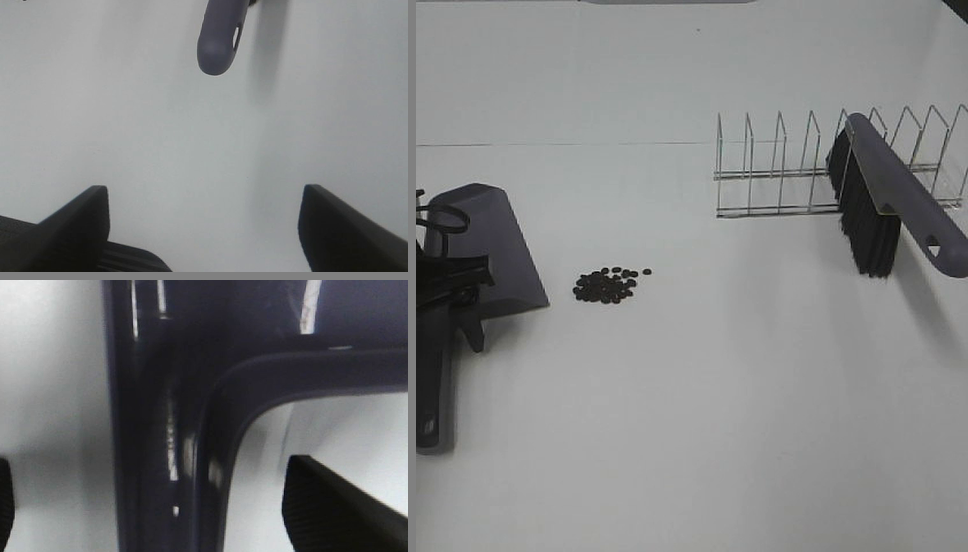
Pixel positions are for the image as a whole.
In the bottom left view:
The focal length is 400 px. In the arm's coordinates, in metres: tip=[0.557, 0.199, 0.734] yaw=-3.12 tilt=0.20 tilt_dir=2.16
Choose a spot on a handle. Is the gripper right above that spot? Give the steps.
Handle: pixel (156, 446)
Going straight down, the gripper lands at: (144, 472)
Offset right in the image: about 0.003 m
Offset up in the image: about 0.010 m
Image right, in the arm's axes = (cos(yaw), sin(yaw)) = (cos(-3.12), sin(-3.12)) = (-1.000, -0.022)
Image up, in the arm's axes = (-sin(yaw), cos(yaw)) = (0.022, -1.000)
Move = offset right * image right + offset up * image up = 0.003 * (-1.000, -0.022) + 0.010 * (0.022, -1.000) = (-0.003, -0.010) m
New position = tip + move = (0.557, 0.199) + (-0.003, -0.010) = (0.554, 0.189) m
Length of the move = sqrt((-0.003)^2 + (-0.010)^2) = 0.010 m
Lined up (within 0.02 m)? 0.010 < 0.02, so yes
